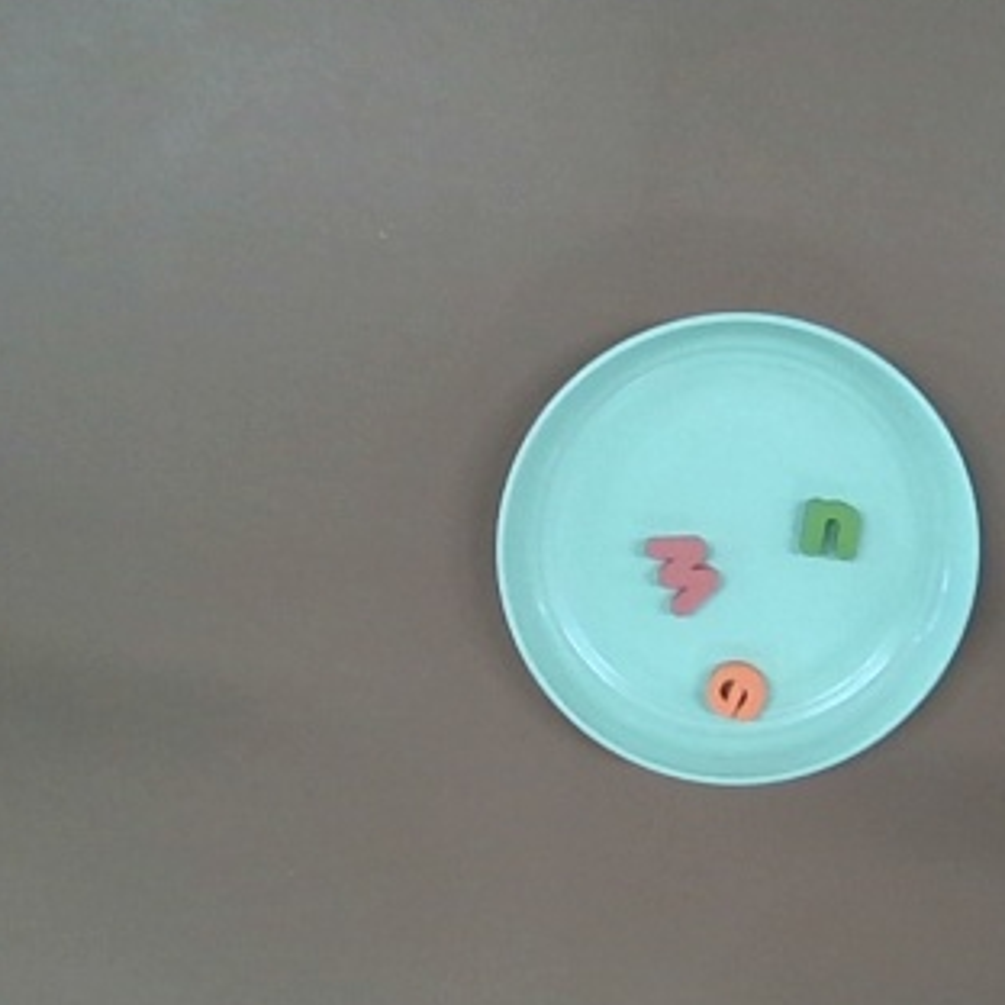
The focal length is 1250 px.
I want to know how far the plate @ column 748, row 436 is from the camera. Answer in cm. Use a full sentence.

Relative to the camera, the plate @ column 748, row 436 sits at a depth of 51.9 cm.

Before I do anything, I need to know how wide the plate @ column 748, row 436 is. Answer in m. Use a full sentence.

Width-wise, the plate @ column 748, row 436 comes in at 0.197 m.

